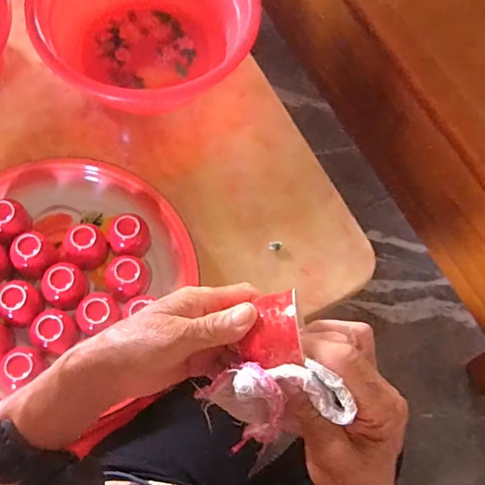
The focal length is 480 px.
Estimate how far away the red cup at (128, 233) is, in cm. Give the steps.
Edge pixels: (106, 235), (150, 235)
Actual size ≈ 5.6 cm
Size in the image = 150 - 106 = 44 px
Depth = focal length · actual size / size in the image = 480 · 5.6 / 44 = 61.1 cm
